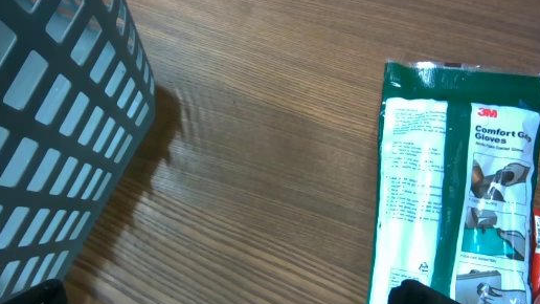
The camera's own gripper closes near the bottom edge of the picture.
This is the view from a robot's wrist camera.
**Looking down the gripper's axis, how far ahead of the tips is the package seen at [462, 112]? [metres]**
Approximately 0.227m.

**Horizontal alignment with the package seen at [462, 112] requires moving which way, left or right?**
Confirmed: right.

